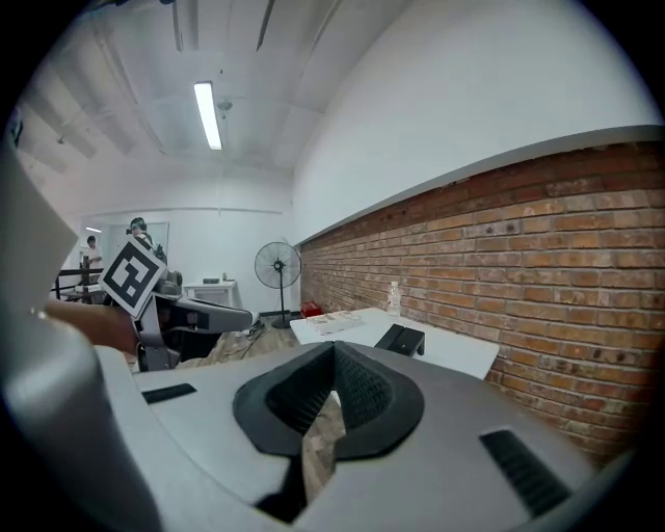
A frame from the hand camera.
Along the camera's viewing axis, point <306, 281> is 2.74 meters out.
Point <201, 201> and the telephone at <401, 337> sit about 3.75 meters from each other.
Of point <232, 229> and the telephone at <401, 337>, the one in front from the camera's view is the telephone at <401, 337>.
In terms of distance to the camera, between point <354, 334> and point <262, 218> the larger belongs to point <262, 218>.
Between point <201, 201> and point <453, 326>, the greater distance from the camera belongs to point <201, 201>.
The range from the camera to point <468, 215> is 0.54 meters.
